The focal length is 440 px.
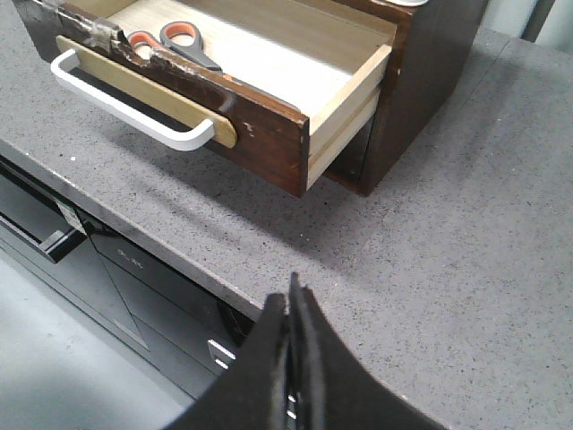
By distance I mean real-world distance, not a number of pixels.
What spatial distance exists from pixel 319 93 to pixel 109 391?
111.3 centimetres

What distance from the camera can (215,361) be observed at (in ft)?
2.28

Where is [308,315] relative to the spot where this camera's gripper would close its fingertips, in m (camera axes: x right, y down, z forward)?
(0.002, -0.008, -0.020)

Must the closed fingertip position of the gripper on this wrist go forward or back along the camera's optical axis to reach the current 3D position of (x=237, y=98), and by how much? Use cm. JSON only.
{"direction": "forward", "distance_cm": 18.3}

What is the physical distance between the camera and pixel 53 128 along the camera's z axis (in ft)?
1.79

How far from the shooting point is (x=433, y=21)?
369mm

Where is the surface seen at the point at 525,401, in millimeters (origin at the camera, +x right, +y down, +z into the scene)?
(194, 158, 356)

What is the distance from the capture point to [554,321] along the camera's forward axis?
402 millimetres

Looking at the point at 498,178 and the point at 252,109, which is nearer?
the point at 252,109

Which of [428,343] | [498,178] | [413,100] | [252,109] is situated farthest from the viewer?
[498,178]

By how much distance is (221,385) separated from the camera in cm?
7.3

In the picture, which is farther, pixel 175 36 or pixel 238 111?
pixel 175 36

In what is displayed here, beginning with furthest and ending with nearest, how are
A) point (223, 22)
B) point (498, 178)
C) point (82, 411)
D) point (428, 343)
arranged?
1. point (82, 411)
2. point (498, 178)
3. point (223, 22)
4. point (428, 343)

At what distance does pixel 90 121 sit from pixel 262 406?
56.2 cm

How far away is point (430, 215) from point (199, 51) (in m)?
0.29

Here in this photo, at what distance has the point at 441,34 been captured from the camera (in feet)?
1.35

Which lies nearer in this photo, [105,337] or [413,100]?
[413,100]

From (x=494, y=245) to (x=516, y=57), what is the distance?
1.229ft

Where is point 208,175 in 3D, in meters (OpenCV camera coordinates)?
(-0.087, -0.034, 0.504)

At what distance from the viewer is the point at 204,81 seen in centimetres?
30.9

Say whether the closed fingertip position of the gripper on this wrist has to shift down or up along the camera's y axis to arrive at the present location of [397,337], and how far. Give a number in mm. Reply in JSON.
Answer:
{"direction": "down", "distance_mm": 84}

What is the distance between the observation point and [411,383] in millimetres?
363

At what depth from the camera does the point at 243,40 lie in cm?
45.7

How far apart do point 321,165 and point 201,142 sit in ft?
0.31

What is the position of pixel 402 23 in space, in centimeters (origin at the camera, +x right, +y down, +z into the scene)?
(8.9, -13.5, 33.2)

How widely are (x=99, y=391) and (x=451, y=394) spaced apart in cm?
110.3

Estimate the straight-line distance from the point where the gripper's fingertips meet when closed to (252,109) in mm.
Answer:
206
